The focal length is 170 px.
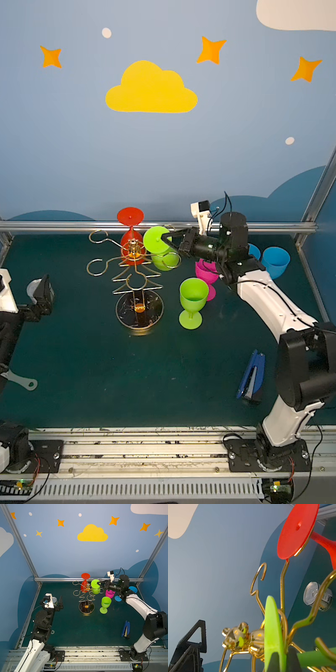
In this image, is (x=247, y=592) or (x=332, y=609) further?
(x=247, y=592)

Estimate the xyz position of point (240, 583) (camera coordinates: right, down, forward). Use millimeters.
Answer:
(-41, -21, 769)

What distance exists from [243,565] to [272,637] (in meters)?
0.659

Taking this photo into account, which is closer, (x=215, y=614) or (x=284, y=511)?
(x=284, y=511)

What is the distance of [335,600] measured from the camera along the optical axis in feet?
1.701

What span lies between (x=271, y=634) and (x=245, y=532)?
0.661 m

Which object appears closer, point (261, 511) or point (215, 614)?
point (261, 511)

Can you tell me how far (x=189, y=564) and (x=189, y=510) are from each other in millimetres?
191

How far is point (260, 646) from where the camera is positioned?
0.166m

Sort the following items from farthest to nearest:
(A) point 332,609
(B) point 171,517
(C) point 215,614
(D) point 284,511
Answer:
(C) point 215,614
(D) point 284,511
(B) point 171,517
(A) point 332,609

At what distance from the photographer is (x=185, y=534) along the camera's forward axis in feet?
2.262

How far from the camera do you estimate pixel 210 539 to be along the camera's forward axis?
70.7 cm

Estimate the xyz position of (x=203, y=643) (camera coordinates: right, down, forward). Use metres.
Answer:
(-0.105, 0.114, 0.446)

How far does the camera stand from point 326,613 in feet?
1.765

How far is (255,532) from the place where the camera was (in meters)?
0.725

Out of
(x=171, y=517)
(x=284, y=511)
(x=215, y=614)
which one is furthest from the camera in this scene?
(x=215, y=614)

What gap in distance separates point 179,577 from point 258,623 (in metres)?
0.371

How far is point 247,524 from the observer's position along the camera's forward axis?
71.3cm

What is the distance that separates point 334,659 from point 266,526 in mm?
694

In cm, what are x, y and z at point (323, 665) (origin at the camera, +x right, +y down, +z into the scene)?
(4.0, 4.0, 10.0)

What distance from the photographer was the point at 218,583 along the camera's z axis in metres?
0.754

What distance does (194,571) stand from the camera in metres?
0.729

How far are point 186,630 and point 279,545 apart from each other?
675 mm
